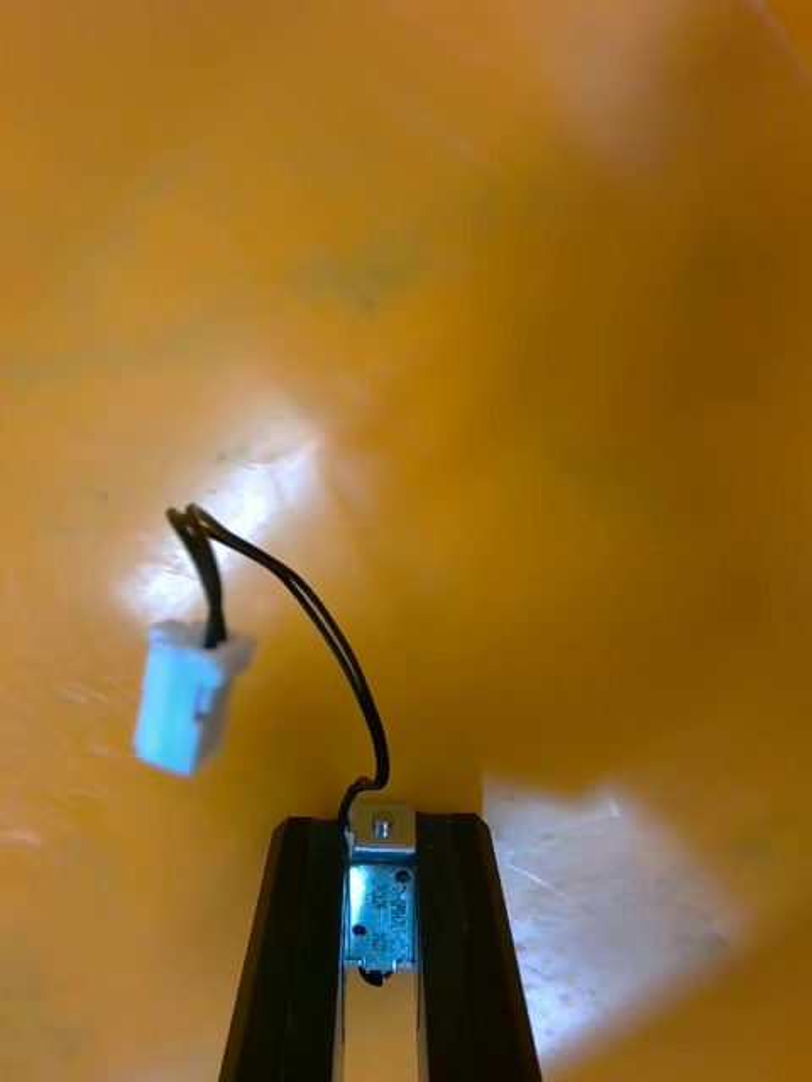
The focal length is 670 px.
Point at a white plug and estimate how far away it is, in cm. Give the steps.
Location: (185, 697)
Endpoints: (143, 689), (225, 708)
Apparent span = √((225 − 143)² + (708 − 689)²) = 84 px
Physical span ≈ 1.3 cm
Depth = focal length × physical span / apparent span = 670 × 1.3 / 84 = 10.4 cm
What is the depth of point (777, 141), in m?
0.080
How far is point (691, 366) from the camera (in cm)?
8.6
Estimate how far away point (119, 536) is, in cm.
9.5
